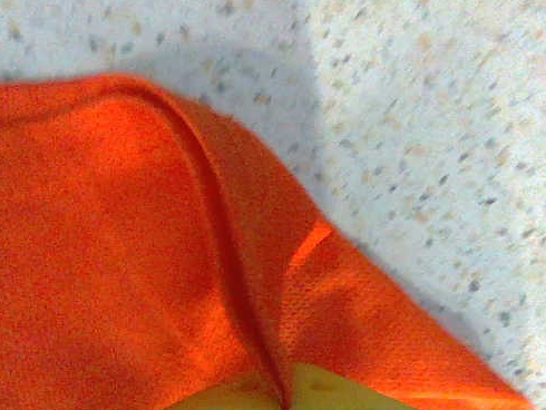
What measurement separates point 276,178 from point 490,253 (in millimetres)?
68

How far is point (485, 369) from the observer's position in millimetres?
118

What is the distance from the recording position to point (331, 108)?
0.379ft

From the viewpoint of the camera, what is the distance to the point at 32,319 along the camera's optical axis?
0.307ft

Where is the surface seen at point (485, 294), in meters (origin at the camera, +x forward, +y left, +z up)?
(0.124, -0.062, -0.026)

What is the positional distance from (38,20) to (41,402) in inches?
3.30

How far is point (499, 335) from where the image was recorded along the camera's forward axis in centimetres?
12.4

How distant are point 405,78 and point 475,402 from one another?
9.1 cm

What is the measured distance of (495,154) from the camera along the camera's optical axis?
0.422 feet

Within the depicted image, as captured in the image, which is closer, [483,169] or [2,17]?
[2,17]

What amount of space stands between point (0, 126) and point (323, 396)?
0.284 feet

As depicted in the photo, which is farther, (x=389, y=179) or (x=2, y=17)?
(x=389, y=179)

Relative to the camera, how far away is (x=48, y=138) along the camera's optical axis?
97mm

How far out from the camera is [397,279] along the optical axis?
117mm

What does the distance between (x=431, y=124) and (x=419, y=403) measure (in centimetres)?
7.6

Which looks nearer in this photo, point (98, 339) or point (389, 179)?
point (98, 339)

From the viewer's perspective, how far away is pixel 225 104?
0.355 ft

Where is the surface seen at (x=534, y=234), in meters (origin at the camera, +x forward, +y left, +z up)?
(0.130, -0.080, -0.009)

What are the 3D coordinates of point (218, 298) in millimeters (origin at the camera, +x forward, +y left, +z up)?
(101, 13, -22)

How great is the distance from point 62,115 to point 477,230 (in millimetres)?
113

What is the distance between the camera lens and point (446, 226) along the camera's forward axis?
0.122 metres
